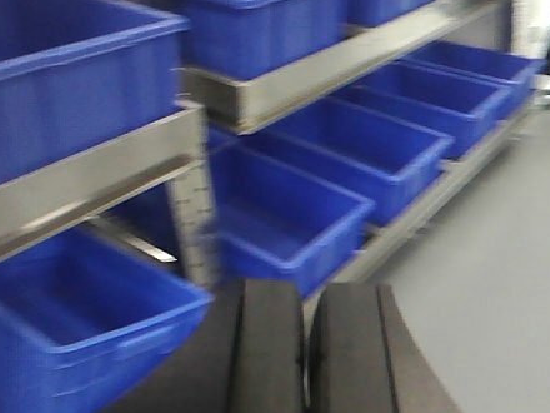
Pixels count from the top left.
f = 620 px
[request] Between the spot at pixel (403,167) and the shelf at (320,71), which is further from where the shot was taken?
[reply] the spot at pixel (403,167)
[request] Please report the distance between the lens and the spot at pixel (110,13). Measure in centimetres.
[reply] 105.0 cm
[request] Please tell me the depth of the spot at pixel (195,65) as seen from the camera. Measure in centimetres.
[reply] 124.2 cm
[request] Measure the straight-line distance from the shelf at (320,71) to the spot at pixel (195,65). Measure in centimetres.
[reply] 27.4 cm
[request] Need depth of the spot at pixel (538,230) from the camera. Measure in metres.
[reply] 1.970 m
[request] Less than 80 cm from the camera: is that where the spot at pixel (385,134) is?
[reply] no
